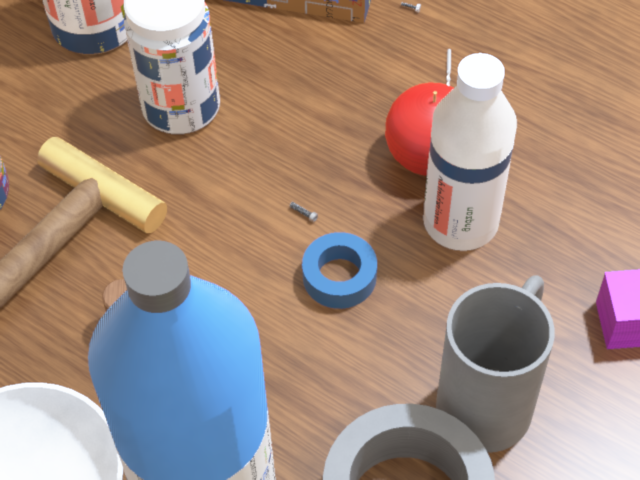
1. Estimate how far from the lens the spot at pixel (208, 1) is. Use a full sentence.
Seen from the camera, the spot at pixel (208, 1) lies at a depth of 1.105 metres.
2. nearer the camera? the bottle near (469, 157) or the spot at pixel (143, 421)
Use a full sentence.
Of the bottle near (469, 157) and the spot at pixel (143, 421), the one in front from the camera's view is the spot at pixel (143, 421).
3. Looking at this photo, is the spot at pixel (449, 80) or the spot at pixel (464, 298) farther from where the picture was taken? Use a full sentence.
Of the pair the spot at pixel (449, 80) and the spot at pixel (464, 298), the one farther out is the spot at pixel (449, 80).
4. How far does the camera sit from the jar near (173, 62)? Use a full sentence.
The range from the camera to the jar near (173, 62) is 0.946 metres.
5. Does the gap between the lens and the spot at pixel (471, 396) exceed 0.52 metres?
yes
